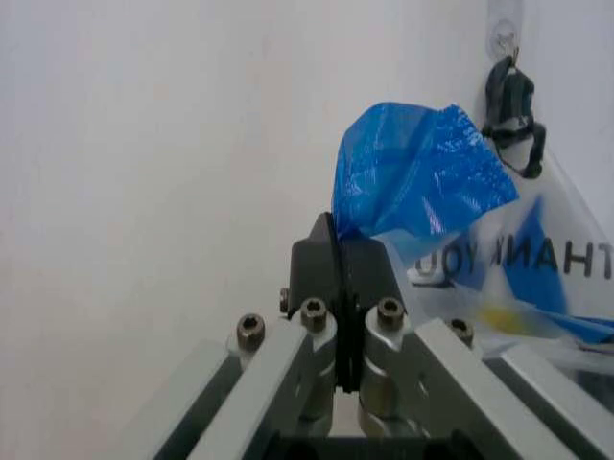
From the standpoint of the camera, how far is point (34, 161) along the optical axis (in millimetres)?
379

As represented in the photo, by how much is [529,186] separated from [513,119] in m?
0.070

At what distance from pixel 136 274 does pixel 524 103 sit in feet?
1.613

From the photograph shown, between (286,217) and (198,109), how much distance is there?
0.471 ft

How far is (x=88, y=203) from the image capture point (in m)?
0.385

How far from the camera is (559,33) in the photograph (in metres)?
0.372

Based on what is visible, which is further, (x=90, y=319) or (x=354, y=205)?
(x=90, y=319)

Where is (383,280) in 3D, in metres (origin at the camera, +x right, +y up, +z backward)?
(0.026, -0.012, -0.104)

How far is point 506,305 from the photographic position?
15.37 inches

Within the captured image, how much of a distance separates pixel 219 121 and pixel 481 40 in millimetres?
322

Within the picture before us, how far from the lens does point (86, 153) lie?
378 millimetres

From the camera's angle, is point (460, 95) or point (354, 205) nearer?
point (354, 205)

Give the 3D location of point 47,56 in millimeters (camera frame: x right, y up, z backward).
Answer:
(-304, 155, -365)

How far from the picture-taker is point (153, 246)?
39.2 cm

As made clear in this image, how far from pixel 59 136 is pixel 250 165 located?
0.770ft

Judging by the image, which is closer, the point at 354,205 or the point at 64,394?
the point at 354,205

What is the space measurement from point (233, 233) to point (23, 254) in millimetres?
269

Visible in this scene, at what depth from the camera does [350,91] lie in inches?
14.72

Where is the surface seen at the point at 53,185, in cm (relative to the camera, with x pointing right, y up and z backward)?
(-31.2, 4.3, -38.2)

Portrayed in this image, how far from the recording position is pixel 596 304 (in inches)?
15.55

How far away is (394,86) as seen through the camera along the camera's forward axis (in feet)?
1.228
